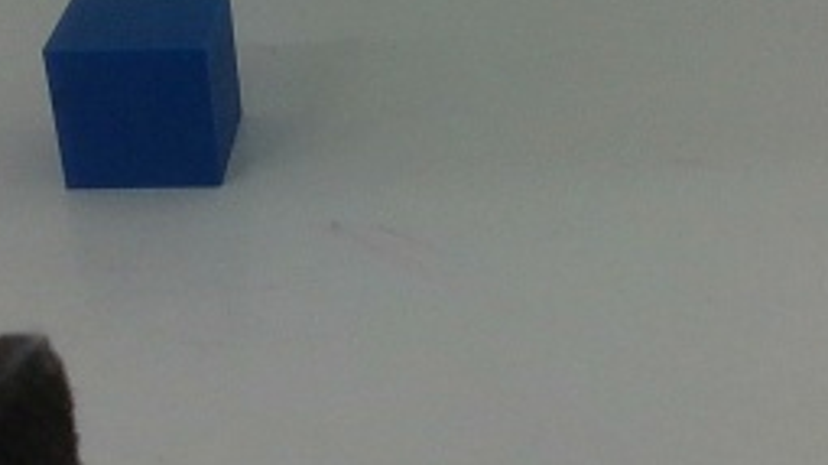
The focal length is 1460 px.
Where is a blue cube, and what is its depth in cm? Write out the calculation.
Pixel: (141, 56)
Opposite edges: (50, 86), (238, 86)
Span in the image = 238 - 50 = 188 px
Actual span ~ 6.1 cm
Depth = focal length * actual span / span in the image = 1460 * 6.1 / 188 = 47.4 cm
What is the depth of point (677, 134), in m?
0.497
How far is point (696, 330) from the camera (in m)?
0.396
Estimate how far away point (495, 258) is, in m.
0.432
